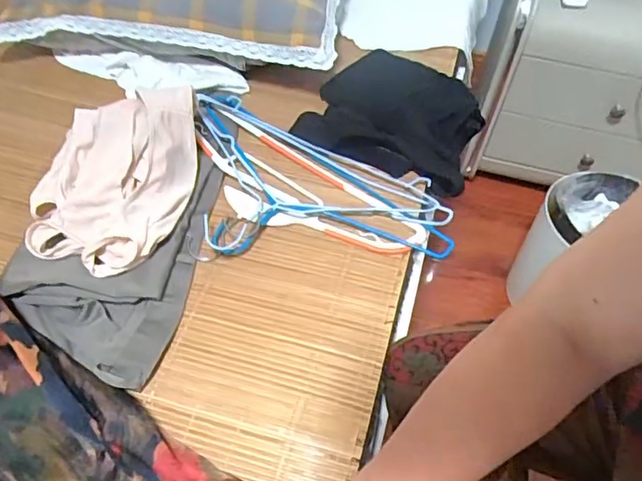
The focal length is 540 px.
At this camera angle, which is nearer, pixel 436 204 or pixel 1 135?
pixel 436 204

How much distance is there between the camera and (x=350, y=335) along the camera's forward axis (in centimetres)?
59.5

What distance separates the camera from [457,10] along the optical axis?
1.175 meters

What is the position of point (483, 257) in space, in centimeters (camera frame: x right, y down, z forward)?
(34.9, 3.6, 116.0)

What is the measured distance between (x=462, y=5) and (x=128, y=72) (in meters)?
0.728

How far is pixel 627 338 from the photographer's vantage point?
31.0cm

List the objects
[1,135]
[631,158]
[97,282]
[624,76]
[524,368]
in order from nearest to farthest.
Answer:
[524,368] < [97,282] < [1,135] < [624,76] < [631,158]

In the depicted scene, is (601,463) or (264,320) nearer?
(601,463)

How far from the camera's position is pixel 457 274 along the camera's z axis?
1.135 m

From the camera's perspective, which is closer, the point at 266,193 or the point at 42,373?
the point at 42,373

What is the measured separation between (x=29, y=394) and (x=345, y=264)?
0.361m

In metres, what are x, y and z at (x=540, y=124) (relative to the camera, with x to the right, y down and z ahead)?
(0.451, -0.240, 1.109)

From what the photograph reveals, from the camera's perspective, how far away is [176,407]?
548 millimetres

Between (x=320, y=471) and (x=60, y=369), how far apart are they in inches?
10.79

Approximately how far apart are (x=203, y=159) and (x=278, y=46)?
20.6cm

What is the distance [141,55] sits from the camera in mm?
857

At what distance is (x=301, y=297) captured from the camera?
62.4cm

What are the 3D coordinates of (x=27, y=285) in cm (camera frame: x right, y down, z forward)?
(-32.4, 5.0, 59.5)

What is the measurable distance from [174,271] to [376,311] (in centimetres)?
24.1

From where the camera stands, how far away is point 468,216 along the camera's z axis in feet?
4.032

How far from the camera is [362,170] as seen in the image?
746mm

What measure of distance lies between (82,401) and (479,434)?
0.373 metres

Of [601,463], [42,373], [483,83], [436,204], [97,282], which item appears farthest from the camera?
[483,83]
